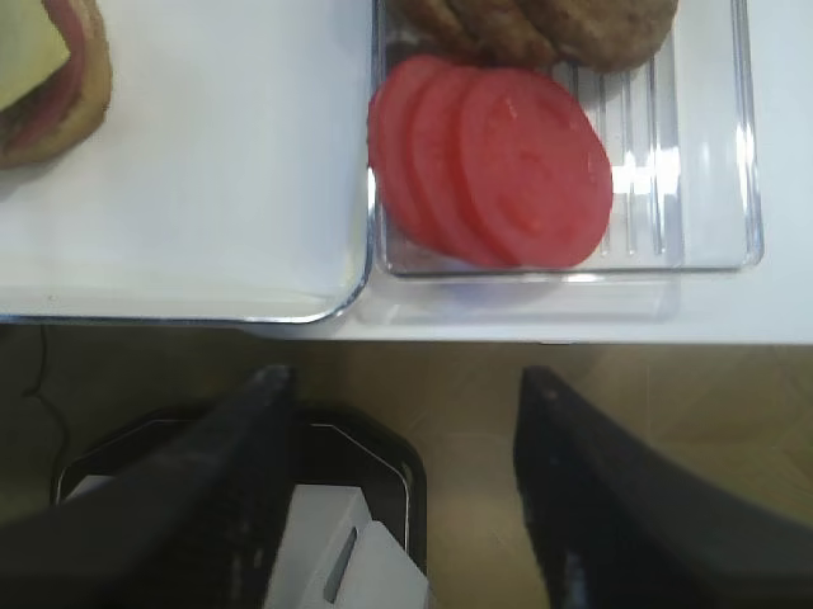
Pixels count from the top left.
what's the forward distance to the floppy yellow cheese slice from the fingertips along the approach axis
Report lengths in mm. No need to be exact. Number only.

148

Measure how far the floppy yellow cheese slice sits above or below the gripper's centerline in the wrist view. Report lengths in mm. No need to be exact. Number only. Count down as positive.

-66

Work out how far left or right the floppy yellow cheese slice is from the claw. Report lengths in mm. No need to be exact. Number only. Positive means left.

140

